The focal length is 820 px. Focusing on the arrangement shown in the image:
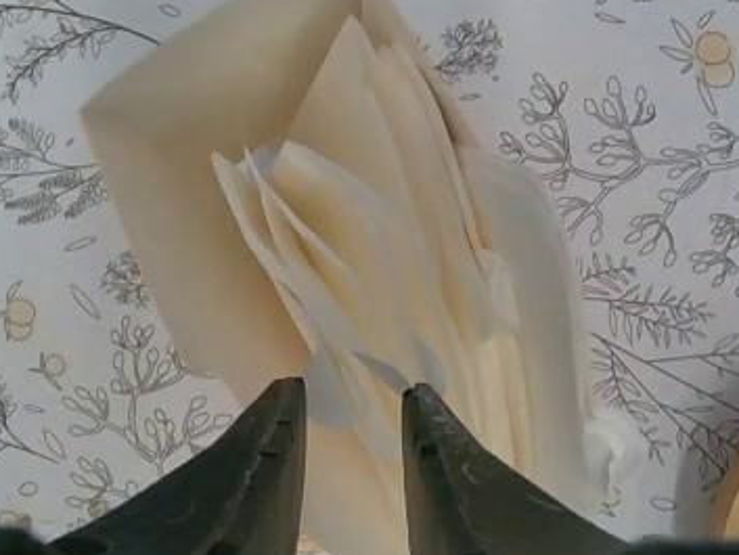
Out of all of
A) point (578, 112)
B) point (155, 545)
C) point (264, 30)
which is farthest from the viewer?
point (578, 112)

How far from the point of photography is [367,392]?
0.153 m

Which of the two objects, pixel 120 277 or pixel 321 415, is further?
pixel 120 277

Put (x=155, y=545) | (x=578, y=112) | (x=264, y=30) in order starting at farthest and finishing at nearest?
(x=578, y=112) → (x=264, y=30) → (x=155, y=545)

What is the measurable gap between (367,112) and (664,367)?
5.97 inches

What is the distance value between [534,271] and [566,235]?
119 millimetres

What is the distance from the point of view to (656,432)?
254 mm

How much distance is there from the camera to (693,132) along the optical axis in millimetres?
255

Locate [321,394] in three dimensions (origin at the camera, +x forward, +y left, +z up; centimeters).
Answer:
(15.4, 0.9, -2.2)

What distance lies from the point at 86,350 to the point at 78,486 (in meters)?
0.044

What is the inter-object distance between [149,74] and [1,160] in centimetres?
15.3

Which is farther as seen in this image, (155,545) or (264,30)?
(264,30)

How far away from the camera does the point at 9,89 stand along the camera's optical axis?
0.871ft

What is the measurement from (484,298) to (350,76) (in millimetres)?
47

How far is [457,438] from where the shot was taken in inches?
4.34

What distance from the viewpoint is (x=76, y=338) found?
10.36 inches

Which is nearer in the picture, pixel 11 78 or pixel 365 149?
pixel 365 149

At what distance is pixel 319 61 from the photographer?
0.147 metres

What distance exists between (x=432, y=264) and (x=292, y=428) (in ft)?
0.133

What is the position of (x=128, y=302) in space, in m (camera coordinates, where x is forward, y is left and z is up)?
(0.262, 0.078, -0.008)

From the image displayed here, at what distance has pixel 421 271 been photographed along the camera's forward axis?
0.491 feet

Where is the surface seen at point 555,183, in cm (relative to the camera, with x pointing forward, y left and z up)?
(25.6, -5.8, 2.9)

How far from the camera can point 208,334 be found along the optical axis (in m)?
0.148
